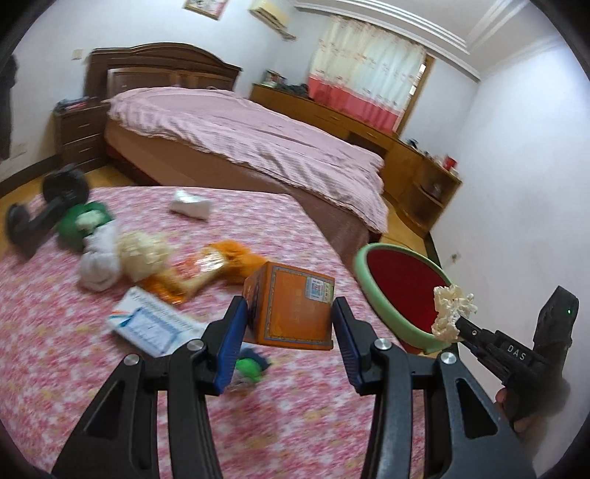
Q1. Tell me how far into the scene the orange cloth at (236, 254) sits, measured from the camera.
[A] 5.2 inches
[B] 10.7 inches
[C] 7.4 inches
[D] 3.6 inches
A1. [B] 10.7 inches

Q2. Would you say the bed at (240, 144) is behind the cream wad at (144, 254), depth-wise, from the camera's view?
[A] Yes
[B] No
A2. [A] Yes

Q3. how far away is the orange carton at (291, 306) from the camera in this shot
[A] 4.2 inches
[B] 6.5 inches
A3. [A] 4.2 inches

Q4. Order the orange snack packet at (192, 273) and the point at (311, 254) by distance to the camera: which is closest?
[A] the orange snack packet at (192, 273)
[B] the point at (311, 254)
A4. [A] the orange snack packet at (192, 273)

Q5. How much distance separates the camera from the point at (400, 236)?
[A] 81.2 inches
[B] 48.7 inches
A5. [A] 81.2 inches

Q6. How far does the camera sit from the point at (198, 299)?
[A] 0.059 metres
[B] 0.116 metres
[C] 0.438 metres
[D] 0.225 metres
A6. [D] 0.225 metres

